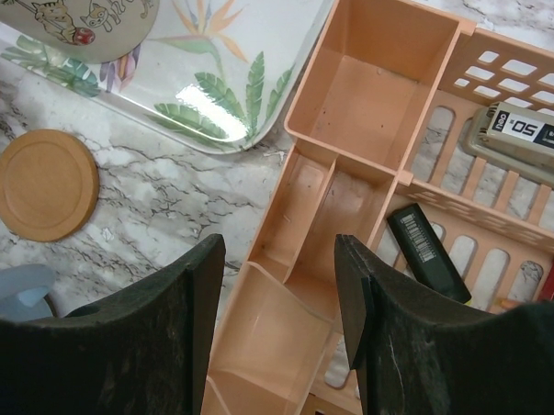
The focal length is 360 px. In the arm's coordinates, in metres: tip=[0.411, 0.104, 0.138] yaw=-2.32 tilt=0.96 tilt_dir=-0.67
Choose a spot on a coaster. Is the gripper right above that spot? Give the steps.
Coaster: pixel (50, 185)
Where the gripper would land: (301, 232)
Offset right in the picture ≈ -0.200 m
Offset up in the picture ≈ 0.039 m
Picture right, in the arm's axes = (cos(yaw), sin(yaw)) = (cos(-2.32), sin(-2.32)) = (-0.681, -0.732)
Picture up, in the arm's axes = (-sin(yaw), cos(yaw)) = (0.732, -0.681)
Move = offset right · picture right + offset up · picture up = -0.200 · (-0.681, -0.732) + 0.039 · (0.732, -0.681) = (0.165, 0.120) m
Target = tip + move = (0.411, 0.104) + (0.165, 0.120) = (0.576, 0.224) m
Distance to move = √(0.165² + 0.120²) = 0.204 m
Lined up (within 0.02 m)? 0.204 ≥ 0.02, so no
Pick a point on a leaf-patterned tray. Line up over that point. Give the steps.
Leaf-patterned tray: pixel (209, 79)
Where the gripper would land: (301, 232)
Offset right in the picture ≈ -0.069 m
Offset up in the picture ≈ 0.116 m
Picture right, in the arm's axes = (cos(yaw), sin(yaw)) = (cos(-2.32), sin(-2.32)) = (-0.681, -0.732)
Picture up, in the arm's axes = (-sin(yaw), cos(yaw)) = (0.732, -0.681)
Move = offset right · picture right + offset up · picture up = -0.069 · (-0.681, -0.732) + 0.116 · (0.732, -0.681) = (0.132, -0.028) m
Target = tip + move = (0.411, 0.104) + (0.132, -0.028) = (0.543, 0.076) m
Distance to move = √(0.132² + (-0.028)²) = 0.135 m
Already lined up (within 0.02 m)? 0.135 ≥ 0.02, so no
